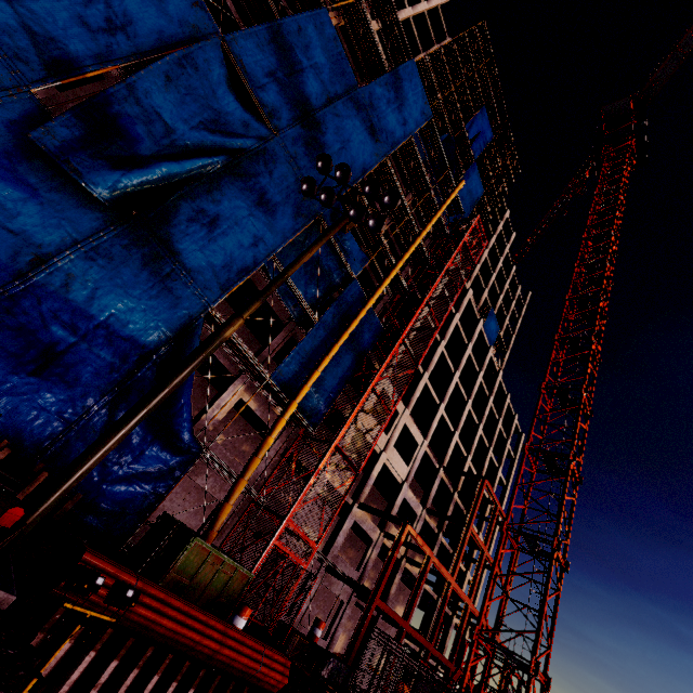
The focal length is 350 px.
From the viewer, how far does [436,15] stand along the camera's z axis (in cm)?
4056

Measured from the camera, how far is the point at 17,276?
9812mm

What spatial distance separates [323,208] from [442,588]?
29.4 meters

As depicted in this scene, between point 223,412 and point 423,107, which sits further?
point 423,107

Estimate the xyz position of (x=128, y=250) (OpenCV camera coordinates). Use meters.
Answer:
(-7.43, -3.26, 11.80)

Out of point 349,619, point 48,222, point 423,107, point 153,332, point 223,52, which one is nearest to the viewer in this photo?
point 48,222

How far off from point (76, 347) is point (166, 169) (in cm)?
674

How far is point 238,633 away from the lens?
836 cm

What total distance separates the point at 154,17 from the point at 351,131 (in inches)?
410

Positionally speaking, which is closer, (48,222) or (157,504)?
(48,222)

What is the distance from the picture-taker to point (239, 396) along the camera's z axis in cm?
1683

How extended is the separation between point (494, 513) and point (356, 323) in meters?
22.4

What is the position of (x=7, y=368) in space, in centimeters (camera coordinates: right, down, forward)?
(-944, 62, 963)

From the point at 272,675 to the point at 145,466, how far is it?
7.29 metres

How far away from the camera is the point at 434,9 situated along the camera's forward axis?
40.3m

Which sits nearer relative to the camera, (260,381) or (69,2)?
(69,2)

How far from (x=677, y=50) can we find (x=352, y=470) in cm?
7028

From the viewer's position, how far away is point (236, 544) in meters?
14.6

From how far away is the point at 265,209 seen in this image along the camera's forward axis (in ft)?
51.7

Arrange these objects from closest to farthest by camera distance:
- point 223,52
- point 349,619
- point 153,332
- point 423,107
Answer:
point 153,332 < point 223,52 < point 423,107 < point 349,619

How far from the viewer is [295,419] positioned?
18172 millimetres

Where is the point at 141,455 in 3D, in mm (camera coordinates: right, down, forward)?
(-7000, 3712, 11820)

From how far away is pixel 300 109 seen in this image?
56.7 ft
